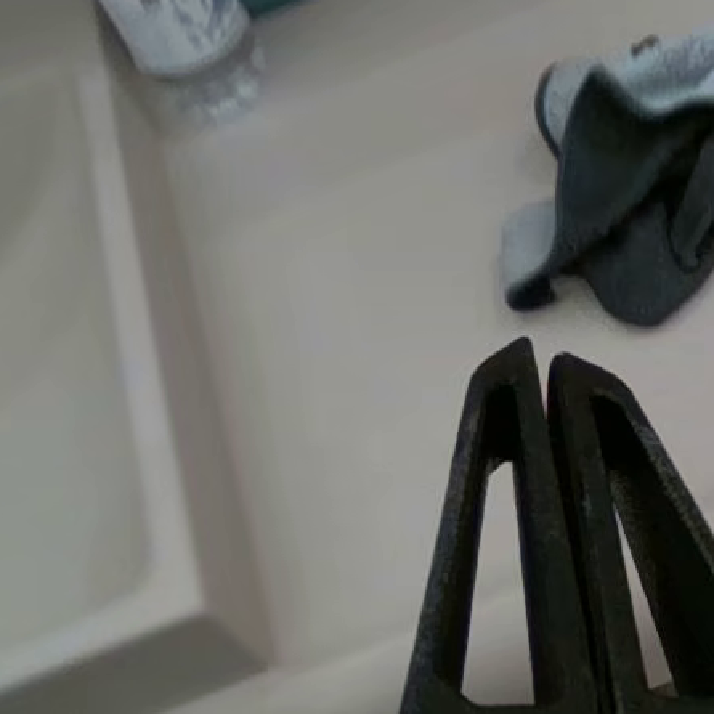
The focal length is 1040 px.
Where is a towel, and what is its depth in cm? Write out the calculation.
Position in the image: (684, 119)
Edge pixels: (633, 46), (682, 302)
Apparent span = sqrt((682 - 633)^2 + (302 - 46)^2) = 261 px
Real span ≈ 10.3 cm
Distance from the camera = focal length * real span / apparent span = 1040 * 10.3 / 261 = 41.0 cm
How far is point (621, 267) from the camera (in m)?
0.422
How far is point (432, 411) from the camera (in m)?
0.421
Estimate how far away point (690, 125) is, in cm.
40.9
